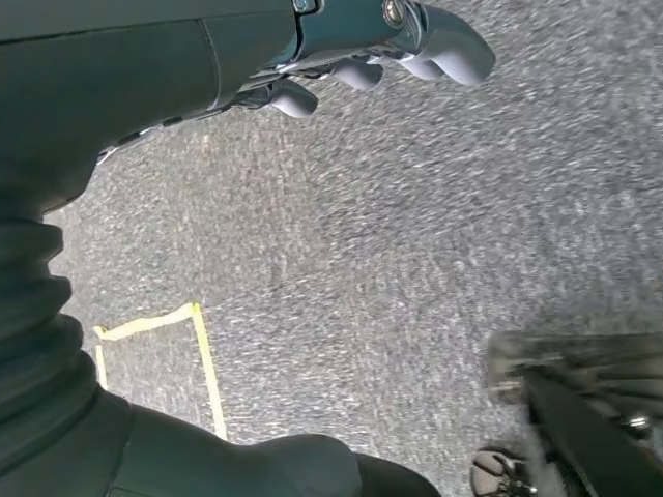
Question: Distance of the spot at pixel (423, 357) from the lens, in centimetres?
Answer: 61.7 cm

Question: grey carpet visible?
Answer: yes

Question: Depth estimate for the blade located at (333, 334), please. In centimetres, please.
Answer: not in this picture

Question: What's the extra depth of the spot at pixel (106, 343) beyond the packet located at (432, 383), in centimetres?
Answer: not in the image

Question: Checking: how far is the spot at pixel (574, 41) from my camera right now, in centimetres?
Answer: 50.8 cm

